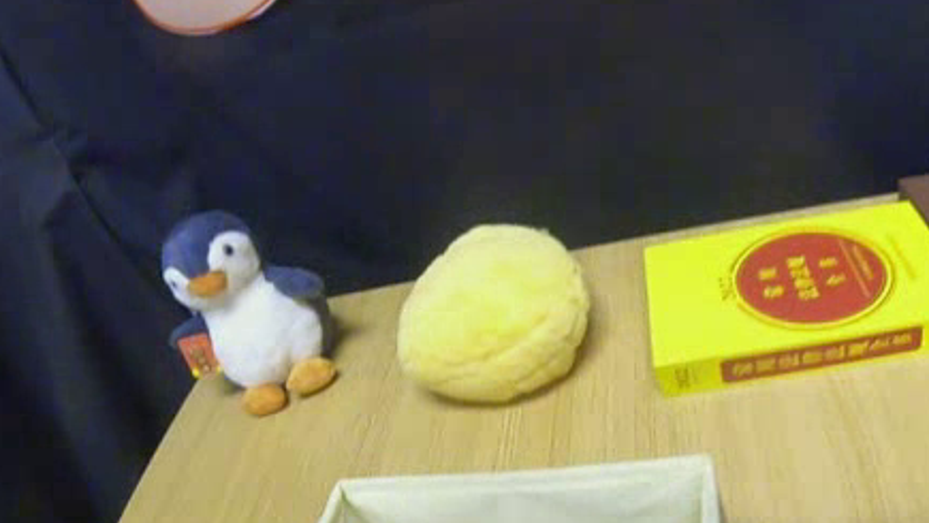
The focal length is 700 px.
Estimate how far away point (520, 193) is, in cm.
82.4
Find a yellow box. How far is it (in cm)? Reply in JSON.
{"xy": [812, 291], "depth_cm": 53.9}
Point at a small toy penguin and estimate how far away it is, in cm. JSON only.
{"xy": [261, 312], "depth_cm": 64.6}
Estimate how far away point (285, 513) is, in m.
0.550
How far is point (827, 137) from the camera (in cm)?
71.6
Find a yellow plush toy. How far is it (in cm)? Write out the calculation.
Pixel: (498, 302)
Edges: (406, 301), (586, 327)
Size in pixels = √((586 − 406)² + (327 − 301)²) = 182 px
Actual size ≈ 14.9 cm
Depth = focal length × actual size / size in pixels = 700 × 14.9 / 182 = 57.3 cm
